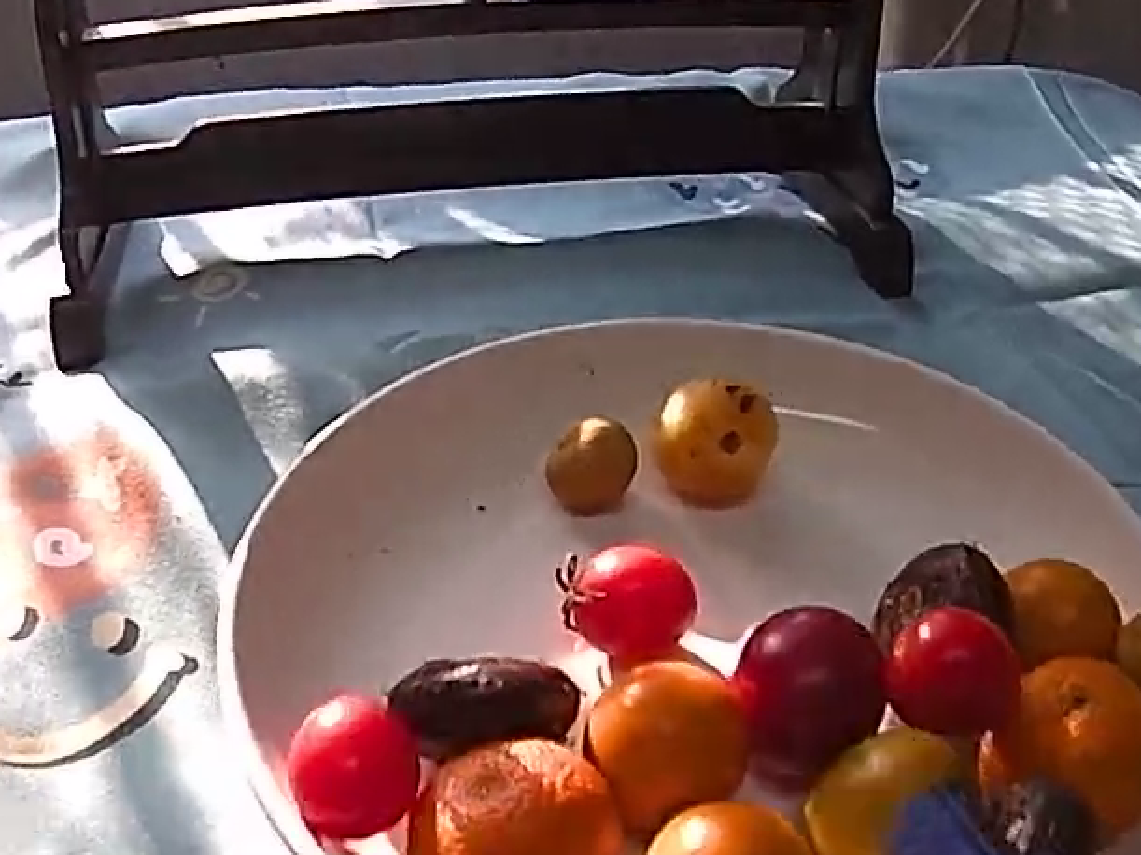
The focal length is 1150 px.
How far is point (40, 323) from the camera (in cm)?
45.7
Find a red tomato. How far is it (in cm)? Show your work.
Position in the image: (353, 764)
Endpoints: (316, 709), (387, 828)
Span in the image = √((387 - 316)² + (828 - 709)²) = 139 px
Real span ≈ 2.9 cm
Depth = focal length · real span / span in the image = 1150 · 2.9 / 139 = 24.0 cm
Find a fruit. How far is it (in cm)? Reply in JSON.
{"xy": [520, 840], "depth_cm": 21.4}
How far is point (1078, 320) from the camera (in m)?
0.43
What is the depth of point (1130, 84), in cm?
111.4
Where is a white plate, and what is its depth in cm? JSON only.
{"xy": [417, 536], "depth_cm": 33.4}
